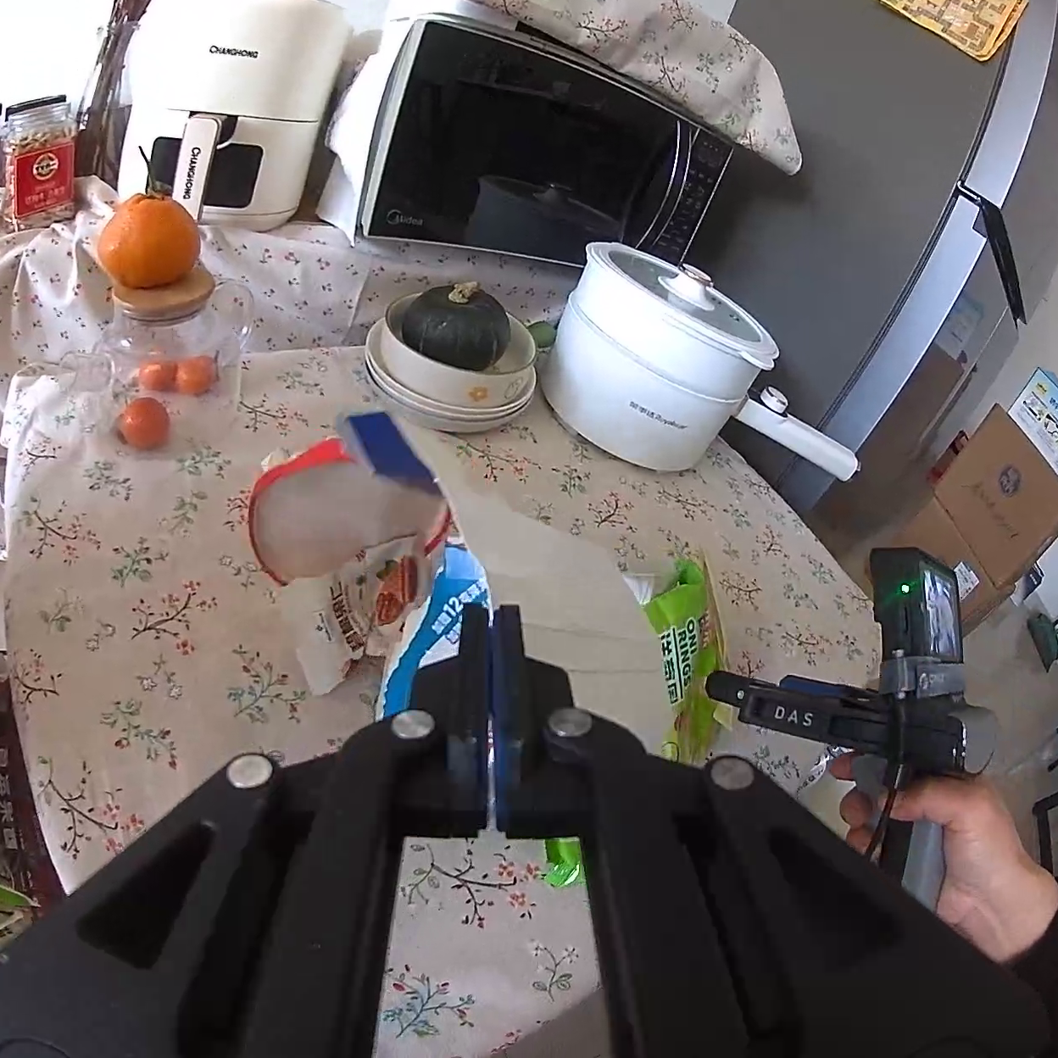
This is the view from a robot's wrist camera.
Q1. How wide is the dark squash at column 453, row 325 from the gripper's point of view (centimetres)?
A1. I'd say 9.6 centimetres.

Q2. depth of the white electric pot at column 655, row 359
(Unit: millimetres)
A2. Around 455 millimetres.

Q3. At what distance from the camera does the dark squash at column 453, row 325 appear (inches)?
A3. The dark squash at column 453, row 325 sits about 17.4 inches away.

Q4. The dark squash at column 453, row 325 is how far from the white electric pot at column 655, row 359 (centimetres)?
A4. Straight line: 18.8 centimetres.

